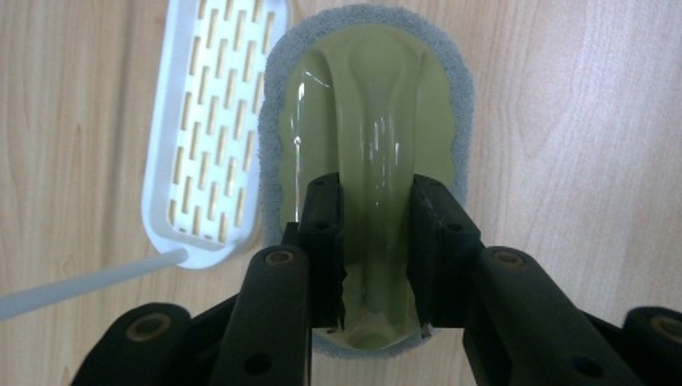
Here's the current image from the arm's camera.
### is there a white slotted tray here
yes

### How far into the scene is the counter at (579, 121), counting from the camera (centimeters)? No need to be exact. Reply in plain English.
The counter at (579, 121) appears at a camera distance of 16 centimeters.

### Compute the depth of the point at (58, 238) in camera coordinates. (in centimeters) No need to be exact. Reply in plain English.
The distance from the camera to the point at (58, 238) is 25 centimeters.

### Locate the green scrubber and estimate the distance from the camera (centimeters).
(365, 121), 9 centimeters

